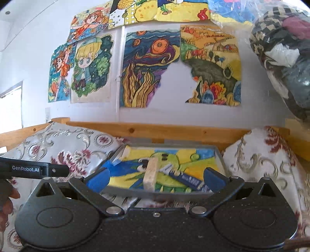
<question>What distance separates the spot at x=255, y=77 from the camera?
A. 48.2cm B. 103.5cm</question>
<answer>A</answer>
<question>i need the depth for the wooden rail near x=174, y=132
A. 53.5cm B. 85.2cm</question>
<answer>A</answer>
<question>Is it the spot at x=107, y=41 or the spot at x=220, y=129 that's farther from the camera?
A. the spot at x=220, y=129 B. the spot at x=107, y=41</question>
<answer>B</answer>
<question>How much is the distance from the wooden rail near x=174, y=132 to the spot at x=196, y=88?
A. 11.4cm B. 19.9cm</question>
<answer>B</answer>
<question>How far from the camera would you say the spot at x=206, y=177 is?
A. 23.5cm B. 11.8cm C. 46.9cm</question>
<answer>B</answer>
<question>Using depth, how far is the spot at x=206, y=177 from the spot at x=166, y=106?
A. 95.4cm B. 49.7cm</question>
<answer>B</answer>
